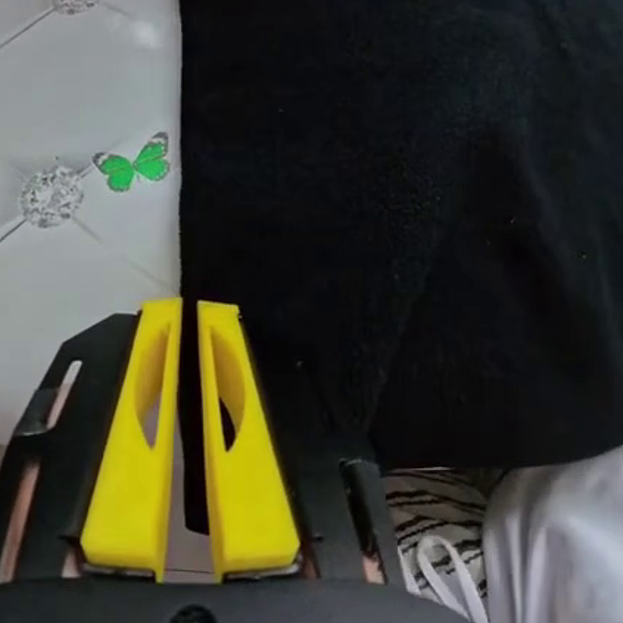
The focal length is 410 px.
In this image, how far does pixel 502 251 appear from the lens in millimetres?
163

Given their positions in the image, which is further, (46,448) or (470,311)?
(470,311)

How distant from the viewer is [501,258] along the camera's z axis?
16.3 centimetres

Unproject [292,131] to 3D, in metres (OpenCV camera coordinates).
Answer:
(-0.005, -0.070, 0.154)

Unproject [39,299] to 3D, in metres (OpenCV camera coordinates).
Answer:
(-0.106, -0.004, 0.137)

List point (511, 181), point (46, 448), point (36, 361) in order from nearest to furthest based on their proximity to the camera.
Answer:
point (46, 448) < point (36, 361) < point (511, 181)

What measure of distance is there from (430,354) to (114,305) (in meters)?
0.122

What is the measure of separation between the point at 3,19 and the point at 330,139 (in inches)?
7.26

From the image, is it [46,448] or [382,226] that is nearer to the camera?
[46,448]

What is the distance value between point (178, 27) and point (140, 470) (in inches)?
7.34

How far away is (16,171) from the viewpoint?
0.457 feet

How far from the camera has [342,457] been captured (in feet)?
0.263

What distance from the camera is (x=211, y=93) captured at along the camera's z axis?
5.98 inches

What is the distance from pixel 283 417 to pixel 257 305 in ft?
0.222

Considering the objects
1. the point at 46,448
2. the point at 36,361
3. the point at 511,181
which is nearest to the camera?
the point at 46,448

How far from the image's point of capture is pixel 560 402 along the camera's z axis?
0.561 feet

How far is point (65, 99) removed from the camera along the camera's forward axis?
5.74 inches

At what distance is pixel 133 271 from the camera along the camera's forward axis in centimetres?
14.5

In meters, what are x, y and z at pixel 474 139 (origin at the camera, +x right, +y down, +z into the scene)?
(0.072, -0.071, 0.164)

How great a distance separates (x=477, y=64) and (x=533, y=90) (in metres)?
0.031

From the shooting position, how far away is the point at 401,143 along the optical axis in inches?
6.26

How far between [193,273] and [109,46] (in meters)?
0.118
